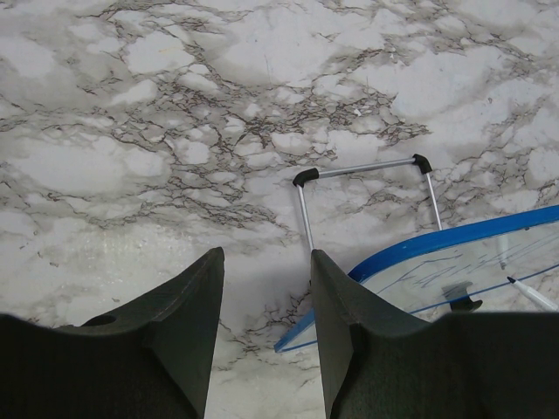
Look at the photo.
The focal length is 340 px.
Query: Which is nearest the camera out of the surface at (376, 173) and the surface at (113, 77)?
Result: The surface at (113, 77)
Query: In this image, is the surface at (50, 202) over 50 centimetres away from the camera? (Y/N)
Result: N
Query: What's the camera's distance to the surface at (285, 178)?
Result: 32.5 centimetres
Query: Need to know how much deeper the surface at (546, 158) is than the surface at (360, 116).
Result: 6.7 centimetres
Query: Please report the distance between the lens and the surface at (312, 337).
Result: 25.7 centimetres
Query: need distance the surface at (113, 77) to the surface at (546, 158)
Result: 49.8 centimetres
